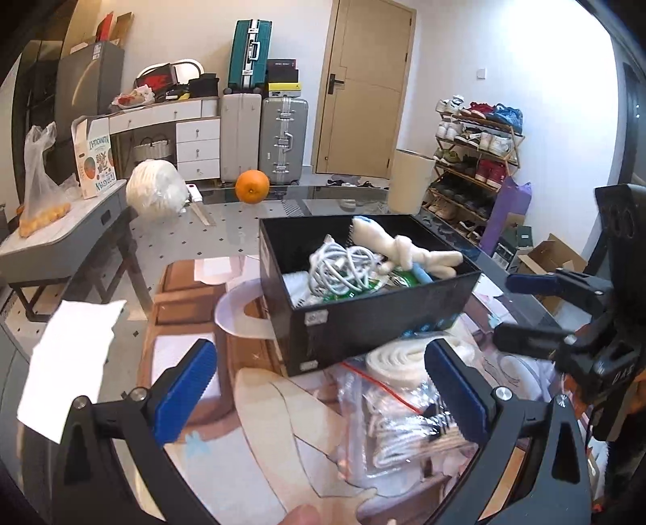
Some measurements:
Where along the depth axis is the surface at (x=257, y=65), counting from the camera? Answer in inches. Roughly is fine. Spell it out. Fifty-one inches
I'm trying to tell which is farther from the camera, the surface at (x=300, y=357) or the surface at (x=453, y=103). The surface at (x=453, y=103)
Check whether the distance from the camera to the surface at (x=244, y=376) exceeds 10 inches. No
